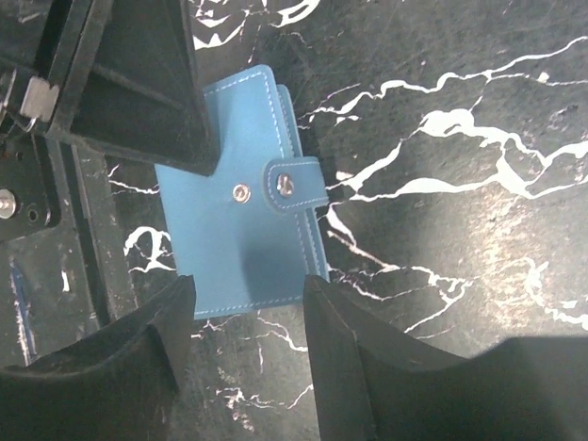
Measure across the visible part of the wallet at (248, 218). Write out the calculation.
True size ≈ 10.2 cm
Endpoints: (217, 83), (269, 306)
Size in the image = √((269 - 217)² + (306 - 83)²) = 229 px
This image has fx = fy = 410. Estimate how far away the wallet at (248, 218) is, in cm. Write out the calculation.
Distance from the camera = focal length · true size / size in the image = 410 · 10.2 / 229 = 18.3 cm
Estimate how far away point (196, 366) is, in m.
0.23
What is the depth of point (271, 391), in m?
0.22
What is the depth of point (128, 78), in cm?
13.1
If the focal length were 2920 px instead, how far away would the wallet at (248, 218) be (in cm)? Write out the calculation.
Distance from the camera = focal length · true size / size in the image = 2920 · 10.2 / 229 = 130.1 cm
